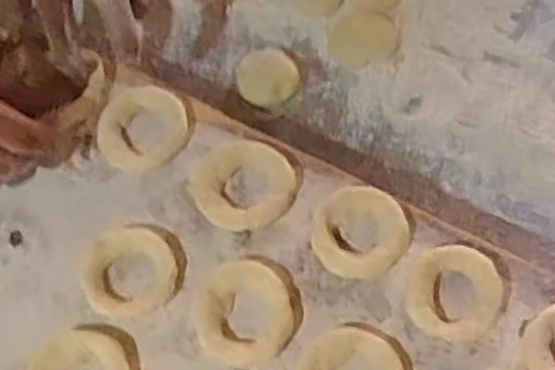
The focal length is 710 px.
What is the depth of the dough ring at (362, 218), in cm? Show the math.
Edges: (310, 236), (412, 236)
Real size ≈ 6.5 cm
Size in pixels = 412 − 310 = 102 px
Distance = focal length × real size / size in pixels = 710 × 6.5 / 102 = 45.2 cm
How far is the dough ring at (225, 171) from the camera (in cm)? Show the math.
Edges: (188, 184), (300, 184)
Real size ≈ 7.5 cm
Size in pixels = 300 − 188 = 112 px
Distance = focal length × real size / size in pixels = 710 × 7.5 / 112 = 47.5 cm
